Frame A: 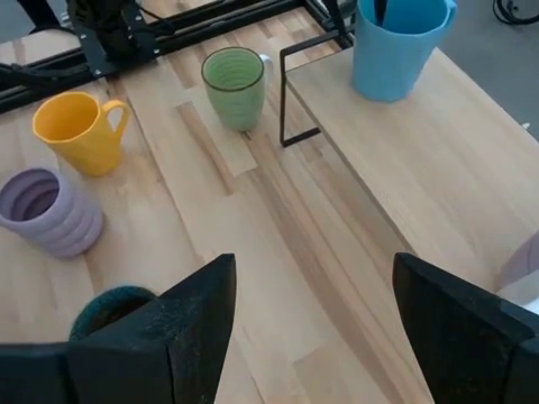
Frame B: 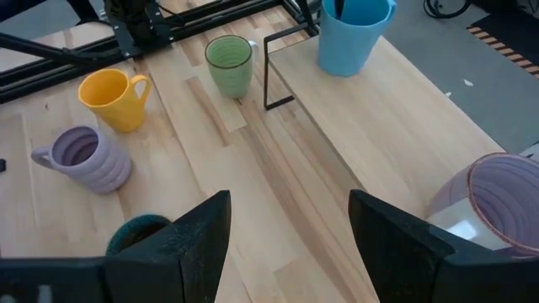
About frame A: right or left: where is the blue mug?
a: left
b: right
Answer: b
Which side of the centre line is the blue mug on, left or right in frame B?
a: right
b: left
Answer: a
